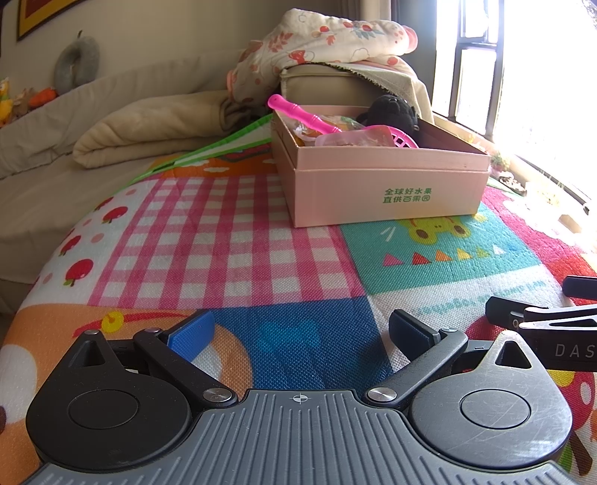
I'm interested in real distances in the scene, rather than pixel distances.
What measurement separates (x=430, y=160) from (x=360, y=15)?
708 mm

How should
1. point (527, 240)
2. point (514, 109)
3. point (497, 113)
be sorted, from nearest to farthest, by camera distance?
1. point (527, 240)
2. point (514, 109)
3. point (497, 113)

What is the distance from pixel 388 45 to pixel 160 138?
21.02 inches

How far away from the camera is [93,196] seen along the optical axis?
470mm

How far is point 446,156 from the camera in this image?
21.1 cm

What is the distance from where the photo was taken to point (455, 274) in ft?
0.611

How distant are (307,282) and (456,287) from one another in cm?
10.8

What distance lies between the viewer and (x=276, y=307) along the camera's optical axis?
0.166 m

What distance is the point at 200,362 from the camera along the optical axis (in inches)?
5.27

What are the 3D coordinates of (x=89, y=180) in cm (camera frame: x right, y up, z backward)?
(-51.1, 16.3, -52.6)

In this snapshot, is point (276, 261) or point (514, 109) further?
point (514, 109)

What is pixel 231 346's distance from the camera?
0.470ft

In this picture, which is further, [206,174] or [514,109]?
[514,109]

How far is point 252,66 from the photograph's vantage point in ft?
1.479

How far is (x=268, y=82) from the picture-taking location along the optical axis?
17.83 inches

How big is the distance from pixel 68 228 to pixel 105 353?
1.908 feet

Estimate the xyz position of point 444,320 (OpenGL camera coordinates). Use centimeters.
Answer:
(9.1, -4.6, -15.4)

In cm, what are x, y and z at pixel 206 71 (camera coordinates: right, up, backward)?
(-33.4, 63.4, -82.3)

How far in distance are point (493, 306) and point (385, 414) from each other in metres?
0.139

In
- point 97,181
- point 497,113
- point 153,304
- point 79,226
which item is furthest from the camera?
point 497,113

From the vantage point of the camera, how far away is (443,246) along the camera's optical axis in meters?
0.214

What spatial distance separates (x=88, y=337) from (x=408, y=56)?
3.527ft

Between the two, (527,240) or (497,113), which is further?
(497,113)
